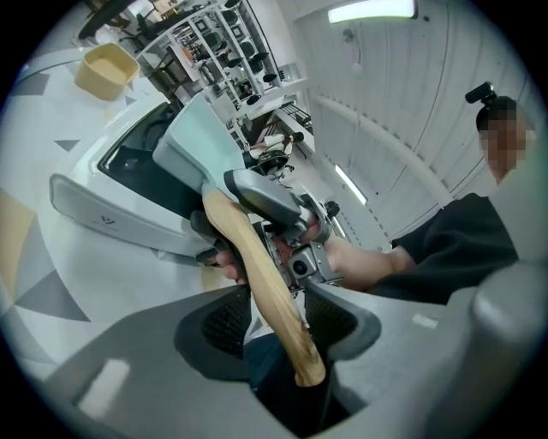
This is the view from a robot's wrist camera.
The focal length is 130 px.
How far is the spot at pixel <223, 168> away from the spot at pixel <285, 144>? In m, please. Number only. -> 1.757
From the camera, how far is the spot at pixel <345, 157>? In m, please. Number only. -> 2.980
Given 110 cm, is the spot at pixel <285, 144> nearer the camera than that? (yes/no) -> no
